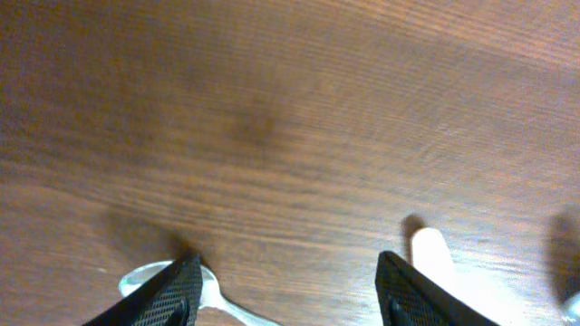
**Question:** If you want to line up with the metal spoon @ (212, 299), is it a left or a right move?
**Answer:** left

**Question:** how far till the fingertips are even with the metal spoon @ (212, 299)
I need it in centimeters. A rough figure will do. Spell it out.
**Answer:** two centimetres

